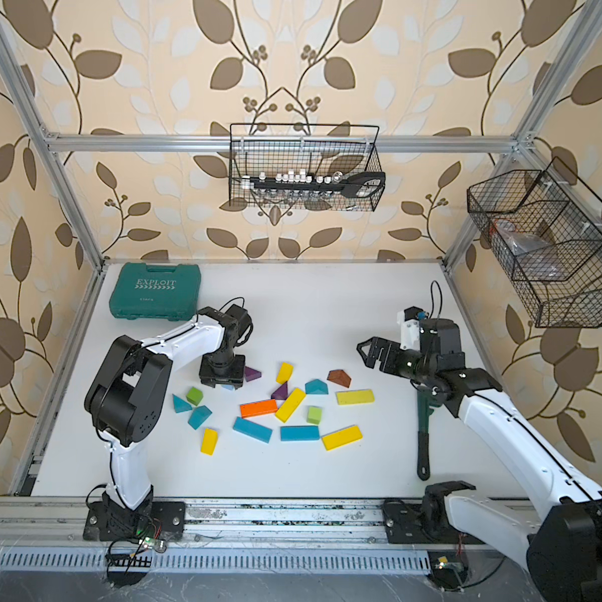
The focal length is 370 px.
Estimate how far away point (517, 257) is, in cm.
71.1
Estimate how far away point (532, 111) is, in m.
0.863
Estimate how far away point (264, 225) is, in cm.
115.0
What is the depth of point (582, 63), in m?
0.778
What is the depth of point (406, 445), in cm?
85.5
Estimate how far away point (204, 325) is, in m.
0.664
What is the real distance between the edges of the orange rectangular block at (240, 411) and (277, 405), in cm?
9.2
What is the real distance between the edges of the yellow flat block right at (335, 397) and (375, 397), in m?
0.101
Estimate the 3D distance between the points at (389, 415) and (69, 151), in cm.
106.1
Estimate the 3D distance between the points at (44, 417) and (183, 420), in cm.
37.2
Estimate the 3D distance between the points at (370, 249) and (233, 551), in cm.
93.5
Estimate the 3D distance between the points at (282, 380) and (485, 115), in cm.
81.9
